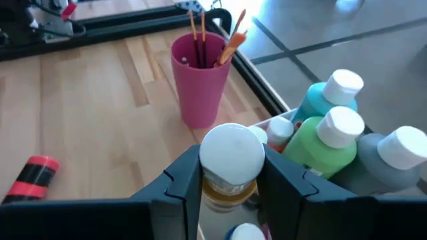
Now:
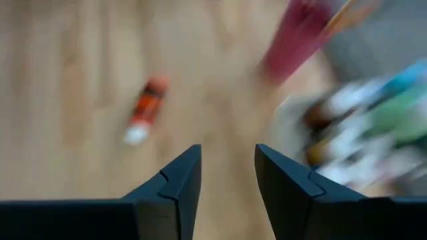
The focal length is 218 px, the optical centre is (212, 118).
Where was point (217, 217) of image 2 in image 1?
out of view
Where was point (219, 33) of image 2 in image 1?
[136, 86]
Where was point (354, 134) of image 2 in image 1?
hidden
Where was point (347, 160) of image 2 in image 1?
hidden
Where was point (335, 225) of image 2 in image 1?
on the gripper
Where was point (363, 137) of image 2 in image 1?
hidden
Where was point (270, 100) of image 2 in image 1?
hidden
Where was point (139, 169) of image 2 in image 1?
out of view
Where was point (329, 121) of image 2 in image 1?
hidden
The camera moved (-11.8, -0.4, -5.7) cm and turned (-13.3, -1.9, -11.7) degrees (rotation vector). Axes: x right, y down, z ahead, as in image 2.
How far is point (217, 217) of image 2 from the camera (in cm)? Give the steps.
Same point in image 1: out of view, so can't triangulate
Depth ~ 30.4 cm
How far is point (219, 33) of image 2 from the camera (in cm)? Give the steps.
Same point in image 1: (136, 86)
Lens distortion: small
Without the rotation = (136, 86) rotated by (13.3, 1.9, 11.7) degrees = (153, 17)
Disparity in x = 153 - 219 = -66 px
Pixels from centre = 153 - 212 = -59 px
Depth = (focal length * move right - pixels from centre * move ahead) / disparity = (218 * (-11.8) - (-59) * (-5.7)) / (-66) = (-2572.4 - 336.3) / (-66) = -2908.7 / (-66) = 44.1 cm
